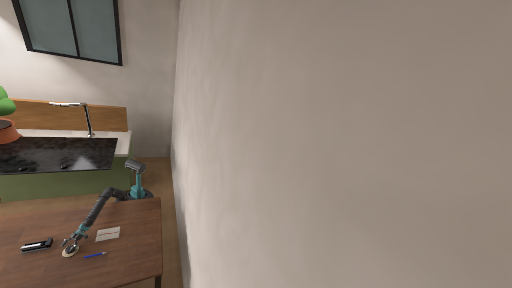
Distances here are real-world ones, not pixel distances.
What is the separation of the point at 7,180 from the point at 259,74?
3.64 metres

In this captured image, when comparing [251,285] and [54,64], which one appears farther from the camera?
[54,64]

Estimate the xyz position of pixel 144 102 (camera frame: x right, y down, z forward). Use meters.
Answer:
(-1.970, -0.733, 3.336)

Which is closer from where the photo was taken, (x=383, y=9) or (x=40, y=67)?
(x=383, y=9)

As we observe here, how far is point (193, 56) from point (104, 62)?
192.9cm

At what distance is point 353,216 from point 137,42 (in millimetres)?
3544

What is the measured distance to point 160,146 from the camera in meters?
3.96

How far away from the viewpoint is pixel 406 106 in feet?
0.94

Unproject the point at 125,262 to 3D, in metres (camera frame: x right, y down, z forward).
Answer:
(-1.182, 1.073, 1.710)

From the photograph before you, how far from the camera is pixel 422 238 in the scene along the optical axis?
0.883 feet

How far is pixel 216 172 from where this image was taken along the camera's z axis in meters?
1.14

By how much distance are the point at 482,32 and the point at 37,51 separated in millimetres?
3960

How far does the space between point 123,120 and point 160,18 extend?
5.332 feet

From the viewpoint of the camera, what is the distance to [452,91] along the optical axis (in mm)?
243

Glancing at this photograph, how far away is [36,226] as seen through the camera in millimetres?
1743

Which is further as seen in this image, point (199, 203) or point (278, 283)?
point (199, 203)

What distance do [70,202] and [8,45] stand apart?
2.16 meters

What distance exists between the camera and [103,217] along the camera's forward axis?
197.2cm

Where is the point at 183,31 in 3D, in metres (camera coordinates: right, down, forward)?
(-0.926, -1.436, 2.410)

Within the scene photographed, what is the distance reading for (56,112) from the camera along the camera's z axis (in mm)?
2558

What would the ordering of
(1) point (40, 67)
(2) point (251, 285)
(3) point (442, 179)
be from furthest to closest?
(1) point (40, 67) > (2) point (251, 285) > (3) point (442, 179)

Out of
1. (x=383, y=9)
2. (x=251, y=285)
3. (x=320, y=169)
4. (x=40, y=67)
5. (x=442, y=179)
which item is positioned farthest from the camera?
(x=40, y=67)

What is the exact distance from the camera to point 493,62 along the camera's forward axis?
21.3 cm
